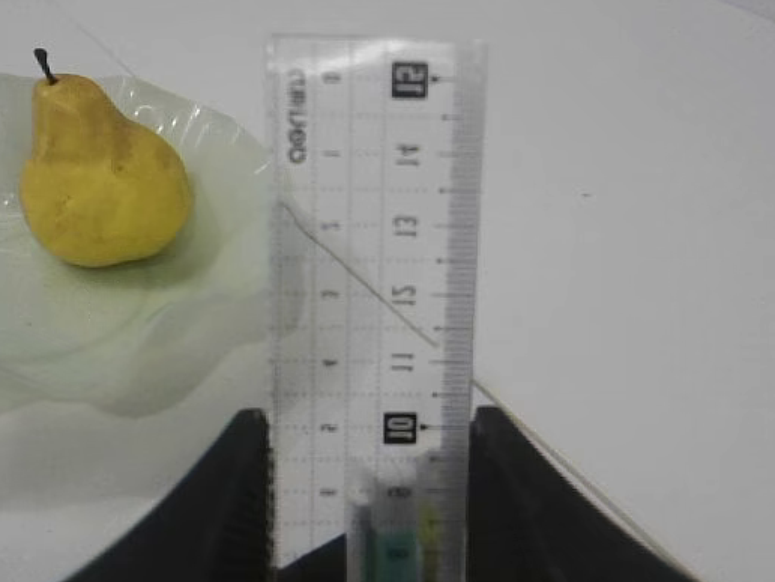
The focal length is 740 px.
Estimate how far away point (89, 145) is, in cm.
31.6
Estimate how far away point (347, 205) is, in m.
0.10
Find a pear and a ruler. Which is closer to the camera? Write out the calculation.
Pear: pixel (105, 190), depth ≈ 32.0 cm
Ruler: pixel (376, 119), depth ≈ 10.3 cm
Depths: 10.3 < 32.0
Closer: ruler
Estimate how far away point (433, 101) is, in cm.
10.4
